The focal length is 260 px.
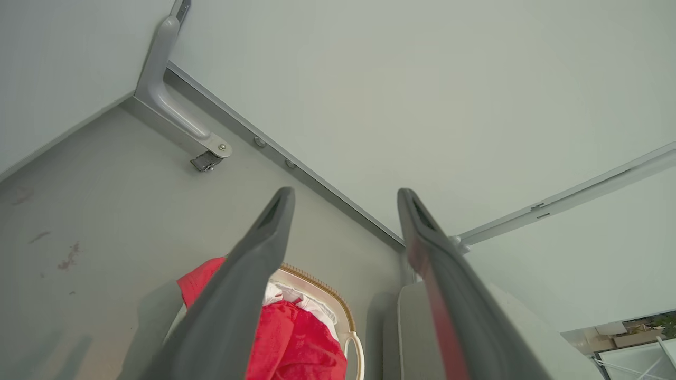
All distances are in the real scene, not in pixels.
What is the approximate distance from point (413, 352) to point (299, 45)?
68.6cm

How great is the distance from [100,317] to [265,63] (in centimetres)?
52.0

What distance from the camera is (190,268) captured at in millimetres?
468

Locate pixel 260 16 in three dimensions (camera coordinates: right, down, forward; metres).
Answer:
(-0.147, -0.315, 0.482)

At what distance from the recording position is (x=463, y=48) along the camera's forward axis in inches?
18.81

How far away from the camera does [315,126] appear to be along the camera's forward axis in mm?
631

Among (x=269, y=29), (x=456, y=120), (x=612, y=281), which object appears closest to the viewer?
(x=269, y=29)

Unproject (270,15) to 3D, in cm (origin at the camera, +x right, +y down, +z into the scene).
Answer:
(-12.7, -31.5, 48.0)

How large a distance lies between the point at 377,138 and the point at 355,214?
35.4cm

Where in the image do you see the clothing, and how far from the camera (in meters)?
[296,338], 0.418 meters

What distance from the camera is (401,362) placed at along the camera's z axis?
56.1 centimetres

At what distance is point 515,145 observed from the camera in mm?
602

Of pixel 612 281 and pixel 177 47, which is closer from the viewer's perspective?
pixel 177 47

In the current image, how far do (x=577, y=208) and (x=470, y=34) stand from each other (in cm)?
60.5

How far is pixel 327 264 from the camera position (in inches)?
27.73

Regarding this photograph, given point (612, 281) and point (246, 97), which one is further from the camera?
point (612, 281)

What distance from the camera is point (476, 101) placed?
1.779 ft

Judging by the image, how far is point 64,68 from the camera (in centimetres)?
27.9
